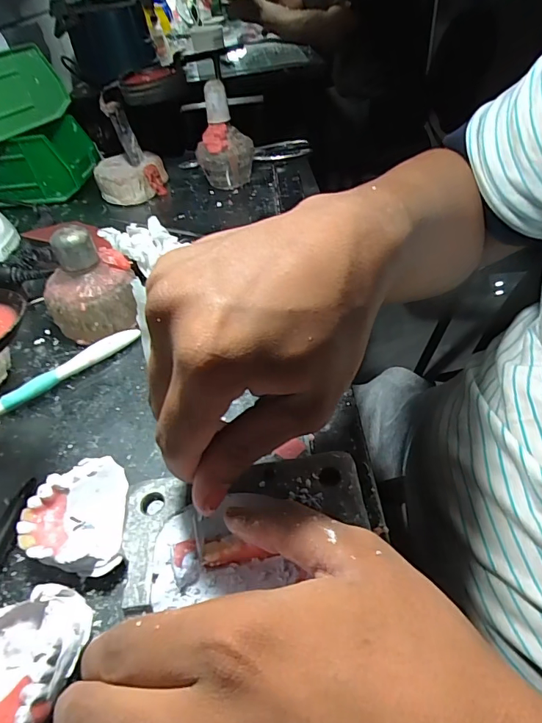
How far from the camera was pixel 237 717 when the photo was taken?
0.374ft

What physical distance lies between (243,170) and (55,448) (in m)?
0.430

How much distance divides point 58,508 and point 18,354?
180mm

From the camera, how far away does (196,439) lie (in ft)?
0.552

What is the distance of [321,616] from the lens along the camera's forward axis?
5.10 inches

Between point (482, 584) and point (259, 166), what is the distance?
0.576 meters

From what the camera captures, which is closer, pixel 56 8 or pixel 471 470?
pixel 471 470

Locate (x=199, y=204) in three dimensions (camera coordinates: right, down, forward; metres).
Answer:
(-0.092, -0.201, 0.552)

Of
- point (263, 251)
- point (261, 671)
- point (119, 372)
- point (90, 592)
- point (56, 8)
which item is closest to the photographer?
point (261, 671)

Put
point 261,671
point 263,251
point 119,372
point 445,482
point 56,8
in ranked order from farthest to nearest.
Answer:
point 56,8 > point 119,372 > point 445,482 > point 263,251 > point 261,671

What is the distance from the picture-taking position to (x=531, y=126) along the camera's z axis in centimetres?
27.7

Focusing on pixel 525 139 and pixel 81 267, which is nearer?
pixel 525 139

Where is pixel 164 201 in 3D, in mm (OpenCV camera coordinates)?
(-140, -209, 564)

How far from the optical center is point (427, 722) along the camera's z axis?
0.361 ft

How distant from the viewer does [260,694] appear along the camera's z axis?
0.378ft

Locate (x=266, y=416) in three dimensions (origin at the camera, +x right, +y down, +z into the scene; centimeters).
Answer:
(-0.2, 2.3, 17.6)

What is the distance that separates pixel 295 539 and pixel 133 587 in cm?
7.6

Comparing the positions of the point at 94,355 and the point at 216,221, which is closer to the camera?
the point at 94,355

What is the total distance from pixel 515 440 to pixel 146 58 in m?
1.149

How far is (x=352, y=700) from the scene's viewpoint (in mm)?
114

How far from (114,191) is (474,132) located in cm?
42.5

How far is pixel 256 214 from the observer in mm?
527

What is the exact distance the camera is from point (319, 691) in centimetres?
11.5
